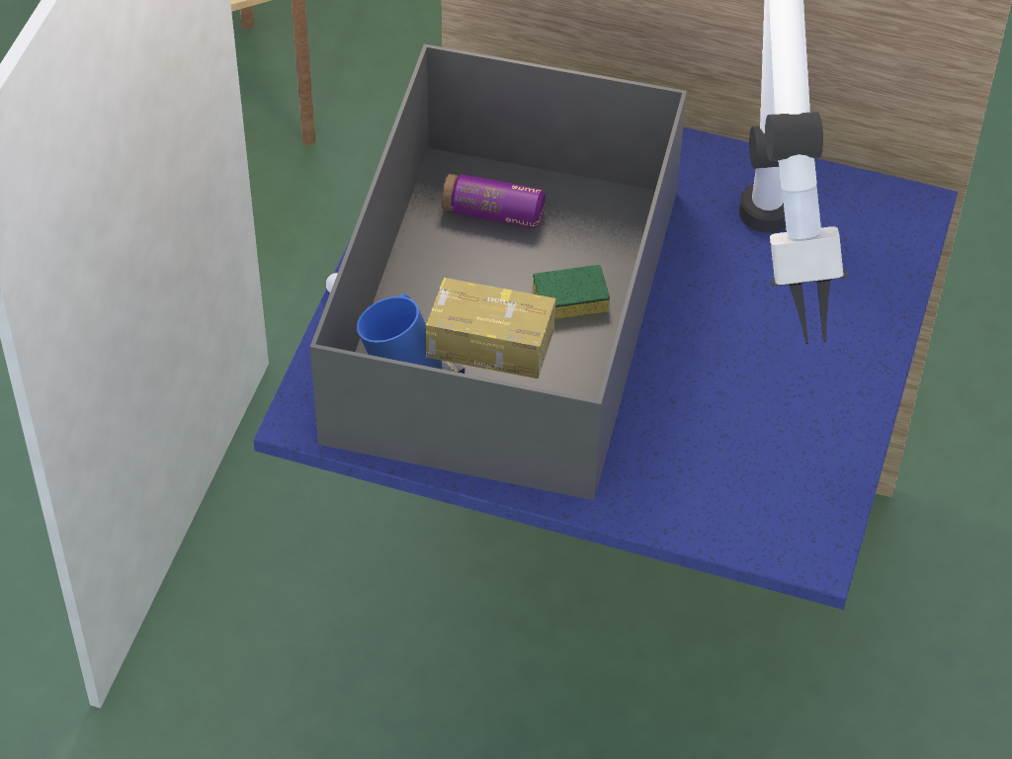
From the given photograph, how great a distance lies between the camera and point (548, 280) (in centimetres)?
352.7

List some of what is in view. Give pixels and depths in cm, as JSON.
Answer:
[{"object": "jar", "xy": [493, 200], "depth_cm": 359.7}, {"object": "box", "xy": [490, 327], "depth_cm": 324.9}]

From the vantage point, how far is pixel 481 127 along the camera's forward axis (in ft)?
12.044

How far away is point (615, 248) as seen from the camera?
3.611 metres

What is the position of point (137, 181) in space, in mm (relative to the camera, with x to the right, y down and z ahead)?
(-569, -306, 3688)

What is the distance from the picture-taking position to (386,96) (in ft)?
16.719

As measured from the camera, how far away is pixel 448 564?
4.358 meters

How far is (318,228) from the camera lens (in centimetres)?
486.0

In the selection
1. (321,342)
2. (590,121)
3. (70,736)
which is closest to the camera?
(321,342)

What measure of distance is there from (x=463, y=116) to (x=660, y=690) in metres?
1.144

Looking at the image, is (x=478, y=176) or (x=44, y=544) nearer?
(x=478, y=176)

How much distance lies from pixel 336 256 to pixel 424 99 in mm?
1223

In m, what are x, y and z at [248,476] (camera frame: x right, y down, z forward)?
(-0.483, 0.182, 4.475)

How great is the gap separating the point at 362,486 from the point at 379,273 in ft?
3.260

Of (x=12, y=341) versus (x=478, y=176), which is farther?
(x=478, y=176)

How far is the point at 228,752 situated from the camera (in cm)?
411.3

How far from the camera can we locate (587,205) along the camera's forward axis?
3665mm

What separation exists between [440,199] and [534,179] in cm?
15.1
